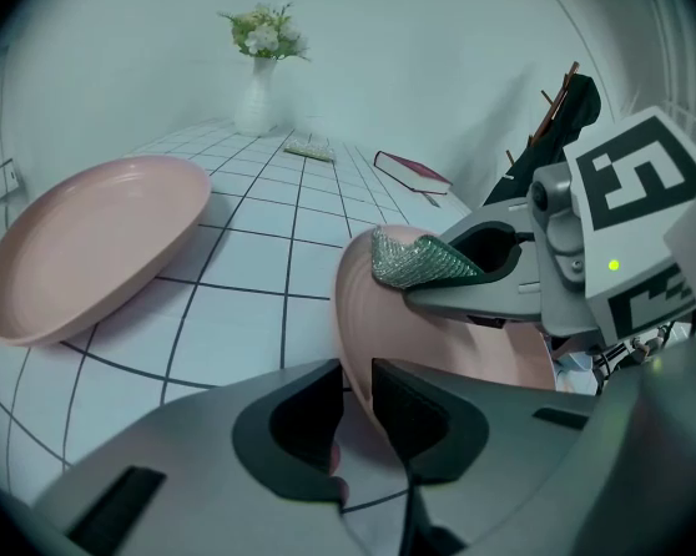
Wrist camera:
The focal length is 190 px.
The picture puts the point at (429, 186) at a depth of 20in.
The point at (220, 136) lies at roughly 13in from the camera.
Relative to the camera, the point at (427, 393) sits at a depth of 3in.
Depth-wise, of the point at (328, 287) and the point at (314, 354), the nearer is the point at (314, 354).
From where the picture was taken, the point at (487, 268) is about 5in away.
The z-distance from the camera to the point at (379, 288) is 6in.
